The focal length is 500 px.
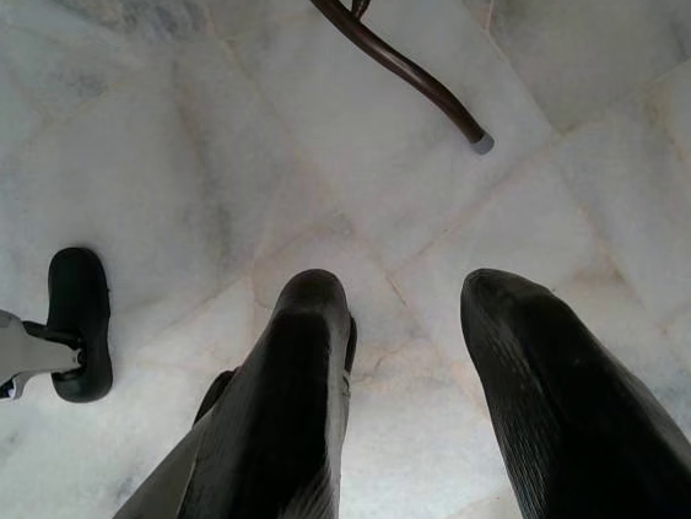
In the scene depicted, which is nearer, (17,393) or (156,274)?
(17,393)

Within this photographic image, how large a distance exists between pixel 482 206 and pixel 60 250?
553 mm

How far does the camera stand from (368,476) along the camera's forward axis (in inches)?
25.16

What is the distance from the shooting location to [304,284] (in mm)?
84

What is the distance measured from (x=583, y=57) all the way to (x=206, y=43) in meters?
0.503

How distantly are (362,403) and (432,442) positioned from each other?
103 millimetres

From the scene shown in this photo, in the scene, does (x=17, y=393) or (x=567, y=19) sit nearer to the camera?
(x=17, y=393)

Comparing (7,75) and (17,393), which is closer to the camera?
(17,393)

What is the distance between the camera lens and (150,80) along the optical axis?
652 mm

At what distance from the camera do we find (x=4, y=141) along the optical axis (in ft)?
2.141

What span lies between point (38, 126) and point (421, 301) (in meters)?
0.553

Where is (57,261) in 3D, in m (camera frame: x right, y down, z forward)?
(-0.368, 0.003, 0.634)

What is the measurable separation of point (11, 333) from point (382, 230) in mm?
417

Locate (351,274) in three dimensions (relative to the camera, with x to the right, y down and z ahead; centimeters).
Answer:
(0.8, 1.9, 64.5)

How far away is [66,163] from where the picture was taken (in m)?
0.651

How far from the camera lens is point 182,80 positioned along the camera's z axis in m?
0.652

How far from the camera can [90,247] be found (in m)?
0.649

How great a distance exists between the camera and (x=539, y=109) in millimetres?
649

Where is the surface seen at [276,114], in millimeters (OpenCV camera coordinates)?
(-90, -191, 650)

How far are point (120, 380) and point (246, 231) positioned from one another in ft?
0.829

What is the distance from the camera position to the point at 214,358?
644mm
